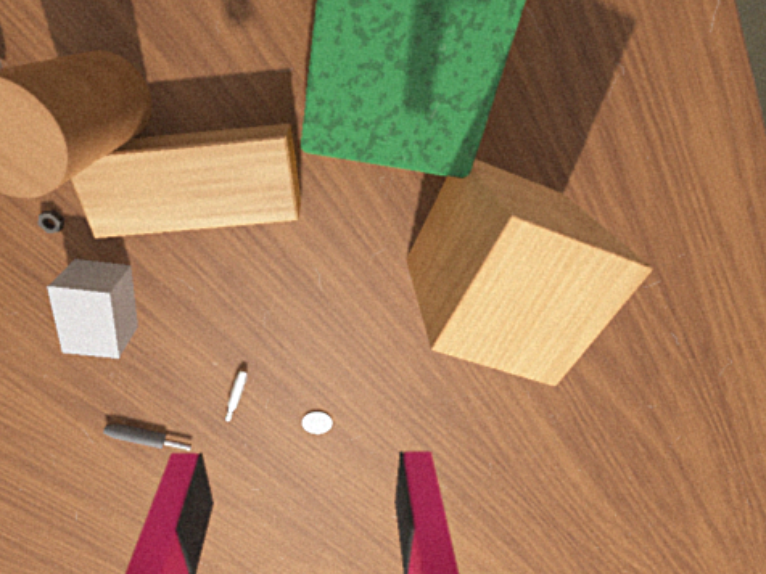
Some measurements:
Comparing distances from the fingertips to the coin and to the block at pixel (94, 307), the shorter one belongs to the block.
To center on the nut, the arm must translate left.
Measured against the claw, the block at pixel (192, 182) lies left.
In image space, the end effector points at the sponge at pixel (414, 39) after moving up.
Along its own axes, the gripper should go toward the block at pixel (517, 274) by 7.3 centimeters right and 4.1 centimeters up.
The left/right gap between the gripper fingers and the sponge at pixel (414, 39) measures 3.8 centimeters right.
